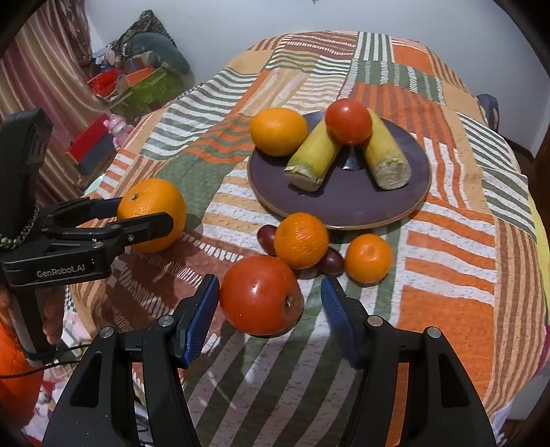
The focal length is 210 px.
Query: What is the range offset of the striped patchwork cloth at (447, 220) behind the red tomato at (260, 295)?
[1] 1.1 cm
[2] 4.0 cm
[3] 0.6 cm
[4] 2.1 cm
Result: 2
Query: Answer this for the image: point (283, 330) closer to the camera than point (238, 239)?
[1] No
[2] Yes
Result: 2
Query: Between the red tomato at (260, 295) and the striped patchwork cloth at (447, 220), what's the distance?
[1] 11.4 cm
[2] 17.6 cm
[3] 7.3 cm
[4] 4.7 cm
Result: 2
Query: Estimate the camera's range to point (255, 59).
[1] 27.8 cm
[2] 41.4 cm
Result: 2
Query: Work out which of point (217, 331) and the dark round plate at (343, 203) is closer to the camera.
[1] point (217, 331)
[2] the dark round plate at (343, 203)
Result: 1
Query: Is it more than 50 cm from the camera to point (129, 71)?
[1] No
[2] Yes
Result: 2
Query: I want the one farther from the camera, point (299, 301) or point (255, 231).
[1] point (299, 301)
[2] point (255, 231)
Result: 2
